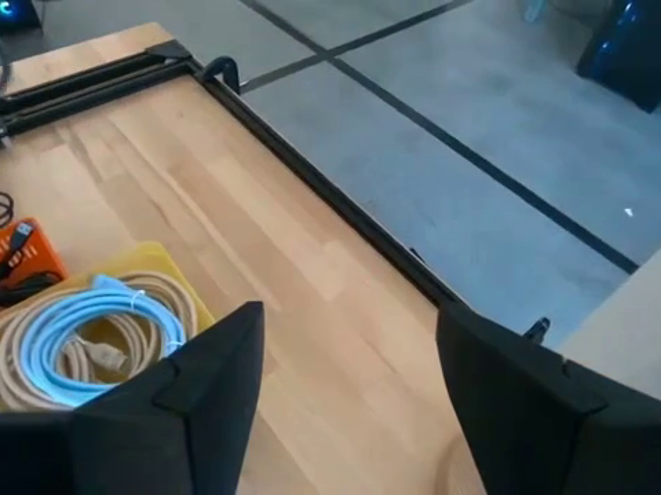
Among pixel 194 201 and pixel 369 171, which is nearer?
pixel 194 201

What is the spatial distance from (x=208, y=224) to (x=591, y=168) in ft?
6.587

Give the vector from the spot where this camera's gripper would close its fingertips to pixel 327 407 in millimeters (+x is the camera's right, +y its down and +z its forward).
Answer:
(-10, 149, 357)

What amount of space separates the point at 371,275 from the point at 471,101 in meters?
1.982

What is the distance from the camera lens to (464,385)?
9.3cm

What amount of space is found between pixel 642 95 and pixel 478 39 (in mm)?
915

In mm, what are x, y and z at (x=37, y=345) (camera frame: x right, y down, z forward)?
(-257, 87, 381)

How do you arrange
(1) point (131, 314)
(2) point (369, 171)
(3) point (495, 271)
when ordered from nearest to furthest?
(1) point (131, 314), (3) point (495, 271), (2) point (369, 171)

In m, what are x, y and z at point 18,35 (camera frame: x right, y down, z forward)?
(-1.628, -1.110, 2.241)

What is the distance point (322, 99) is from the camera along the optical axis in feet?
7.107

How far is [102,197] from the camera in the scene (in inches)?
23.62

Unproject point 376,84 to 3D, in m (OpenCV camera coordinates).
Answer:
(0.234, -0.835, 2.289)

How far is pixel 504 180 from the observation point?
1.946 m

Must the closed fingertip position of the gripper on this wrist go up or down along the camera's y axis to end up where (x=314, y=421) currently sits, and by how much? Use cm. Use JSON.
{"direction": "down", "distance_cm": 16.0}

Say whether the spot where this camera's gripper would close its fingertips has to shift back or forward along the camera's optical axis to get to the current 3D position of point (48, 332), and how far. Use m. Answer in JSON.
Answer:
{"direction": "forward", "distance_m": 0.282}

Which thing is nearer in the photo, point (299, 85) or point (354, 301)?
point (354, 301)

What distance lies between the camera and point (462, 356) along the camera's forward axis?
9.3cm

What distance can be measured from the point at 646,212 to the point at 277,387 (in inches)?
79.47

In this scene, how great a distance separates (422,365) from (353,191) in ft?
4.441

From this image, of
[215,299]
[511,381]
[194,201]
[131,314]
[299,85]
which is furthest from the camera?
[299,85]

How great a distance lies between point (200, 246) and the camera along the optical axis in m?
0.568

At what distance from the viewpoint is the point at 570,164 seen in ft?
6.746

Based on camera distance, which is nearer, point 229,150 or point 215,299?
point 215,299

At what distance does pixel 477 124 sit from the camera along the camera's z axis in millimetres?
2165

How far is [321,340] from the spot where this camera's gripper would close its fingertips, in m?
0.411

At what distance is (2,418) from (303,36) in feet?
9.046

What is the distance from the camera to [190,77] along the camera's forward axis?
77.5cm
